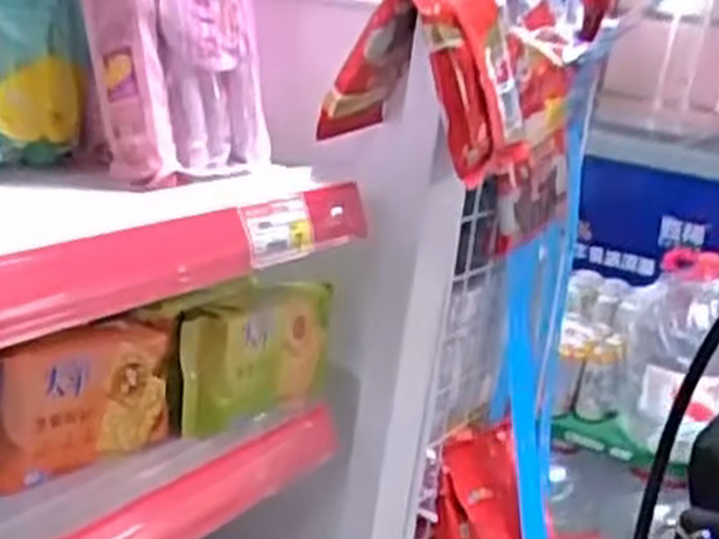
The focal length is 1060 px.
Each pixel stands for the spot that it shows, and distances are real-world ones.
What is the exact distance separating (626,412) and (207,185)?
1.654m

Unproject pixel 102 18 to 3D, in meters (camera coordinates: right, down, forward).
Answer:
(-0.164, -0.160, 0.678)

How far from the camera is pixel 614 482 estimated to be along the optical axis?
7.217 feet

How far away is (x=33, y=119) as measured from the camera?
0.670 meters

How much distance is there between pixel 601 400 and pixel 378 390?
1365 millimetres

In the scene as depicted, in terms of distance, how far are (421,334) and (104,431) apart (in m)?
0.300

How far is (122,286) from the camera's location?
562 millimetres

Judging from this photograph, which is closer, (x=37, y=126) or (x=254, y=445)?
(x=37, y=126)

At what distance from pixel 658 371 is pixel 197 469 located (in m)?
1.454

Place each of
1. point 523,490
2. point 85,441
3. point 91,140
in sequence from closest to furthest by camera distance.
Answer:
point 85,441 → point 91,140 → point 523,490

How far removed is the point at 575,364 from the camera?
7.114 feet

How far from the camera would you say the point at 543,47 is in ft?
2.837

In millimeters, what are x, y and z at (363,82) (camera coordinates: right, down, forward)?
(2, -131, 767)

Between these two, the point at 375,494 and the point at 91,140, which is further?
the point at 375,494

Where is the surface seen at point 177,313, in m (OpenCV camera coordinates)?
(-0.124, 0.030, 0.716)

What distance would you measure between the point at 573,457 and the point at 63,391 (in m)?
1.689

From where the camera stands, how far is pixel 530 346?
1.065 m

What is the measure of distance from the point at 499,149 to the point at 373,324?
0.643ft

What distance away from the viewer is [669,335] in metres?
2.055

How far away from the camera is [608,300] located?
2.233 meters

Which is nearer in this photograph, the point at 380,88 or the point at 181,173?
the point at 181,173

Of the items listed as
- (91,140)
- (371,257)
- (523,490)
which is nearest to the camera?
(91,140)

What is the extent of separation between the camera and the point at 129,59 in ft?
2.195
